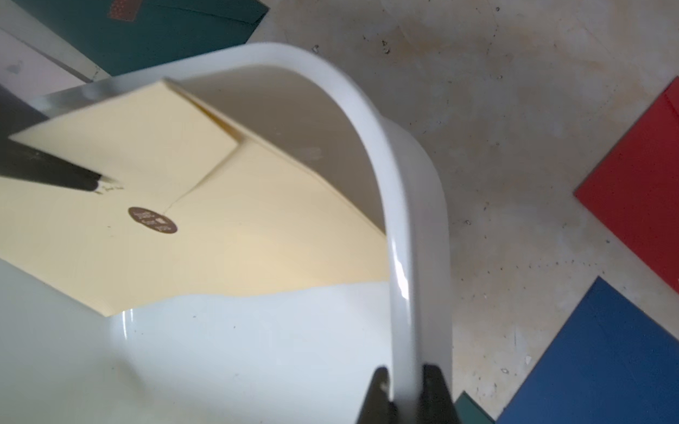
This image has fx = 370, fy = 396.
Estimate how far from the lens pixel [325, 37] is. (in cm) Somewhere near 27.9 centimetres.
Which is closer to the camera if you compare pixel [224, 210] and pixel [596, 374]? Pixel [224, 210], I think.
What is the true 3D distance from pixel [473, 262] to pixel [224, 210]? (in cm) Close to 16.7 centimetres.
